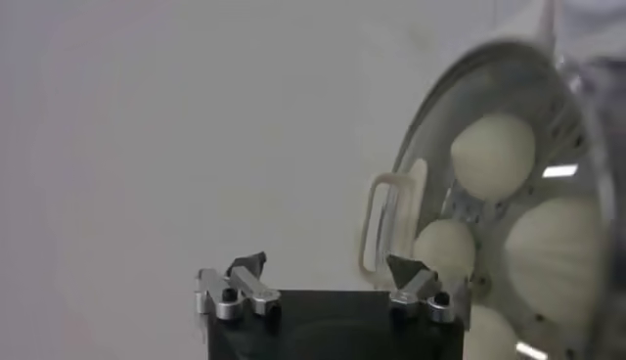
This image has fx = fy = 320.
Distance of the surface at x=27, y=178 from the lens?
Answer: 55.1 centimeters.
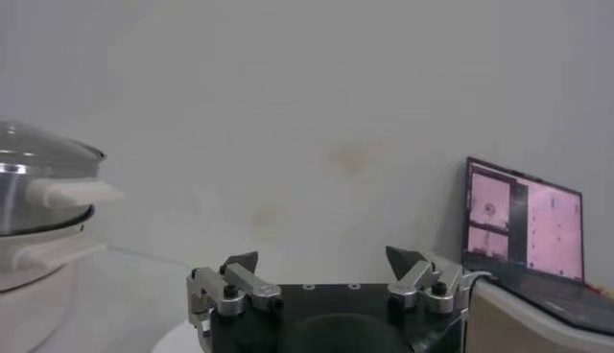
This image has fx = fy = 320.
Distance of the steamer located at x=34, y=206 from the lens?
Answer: 28.8 centimeters.
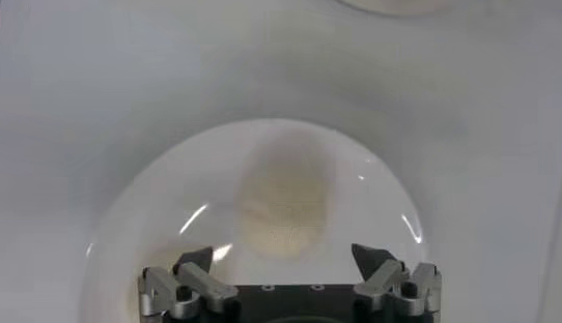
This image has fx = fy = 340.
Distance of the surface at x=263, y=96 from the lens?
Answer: 31.0 centimeters.
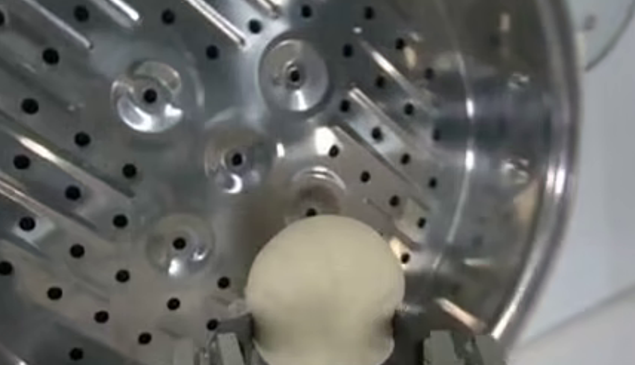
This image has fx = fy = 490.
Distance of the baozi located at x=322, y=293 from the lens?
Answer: 22.6 centimeters.
